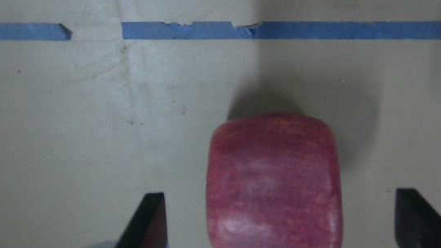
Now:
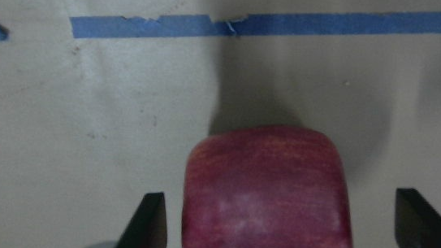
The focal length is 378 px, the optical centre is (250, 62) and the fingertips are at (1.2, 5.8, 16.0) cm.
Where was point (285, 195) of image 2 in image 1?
[288, 160]
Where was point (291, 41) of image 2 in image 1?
[297, 44]
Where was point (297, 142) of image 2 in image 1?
[300, 123]
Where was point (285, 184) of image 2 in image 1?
[288, 151]
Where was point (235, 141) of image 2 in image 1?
[249, 122]
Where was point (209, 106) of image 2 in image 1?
[229, 98]
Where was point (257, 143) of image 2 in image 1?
[267, 122]
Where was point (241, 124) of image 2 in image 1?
[254, 112]
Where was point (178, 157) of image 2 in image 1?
[201, 143]
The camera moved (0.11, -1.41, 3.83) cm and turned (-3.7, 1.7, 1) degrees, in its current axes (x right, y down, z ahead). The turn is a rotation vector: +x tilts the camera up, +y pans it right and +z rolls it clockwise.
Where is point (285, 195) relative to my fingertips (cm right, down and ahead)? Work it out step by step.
Same point in image 1: (288, 160)
Lens distortion: small
With the camera's turn undone = (288, 160) rotated by (3.7, -1.7, -1) degrees = (278, 134)
Disparity in y = 134 − 195 = -61 px
Pixels from centre = 134 − 62 = 72 px
Depth = (focal length × move down − pixels from centre × move ahead) / disparity = (378 × (-1.41) − 72 × 3.83) / (-61) = (-532.98 − 275.76) / (-61) = -808.74 / (-61) = 13.3 cm
Right of the camera = (x − centre x) × depth / focal length = (285 − 250) × 13.3 / 378 = 1.2 cm
Down from the camera = (y − centre y) × depth / focal length = (195 − 62) × 13.3 / 378 = 4.7 cm
Offset = (right, down, depth) − fingertips = (1.2, 4.7, 13.3) − (1.2, 5.8, 16.0) = (0.0, -1.1, -2.7) cm
Between the fingers? maybe
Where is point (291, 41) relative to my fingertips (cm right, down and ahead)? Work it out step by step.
Same point in image 1: (297, 44)
Lens distortion: small
With the camera's turn undone = (297, 44) rotated by (3.7, -1.7, -1) degrees = (285, 19)
Disparity in y = 19 − 41 = -22 px
Pixels from centre = 19 − 62 = -43 px
Depth = (focal length × move down − pixels from centre × move ahead) / disparity = (378 × (-1.41) − (-43) × 3.83) / (-22) = (-532.98 − (-164.69)) / (-22) = -368.29 / (-22) = 16.7 cm
Right of the camera = (x − centre x) × depth / focal length = (291 − 250) × 16.7 / 378 = 1.8 cm
Down from the camera = (y − centre y) × depth / focal length = (41 − 62) × 16.7 / 378 = -0.9 cm
Offset = (right, down, depth) − fingertips = (1.8, -0.9, 16.7) − (1.2, 5.8, 16.0) = (0.6, -6.7, 0.7) cm
Between the fingers? no
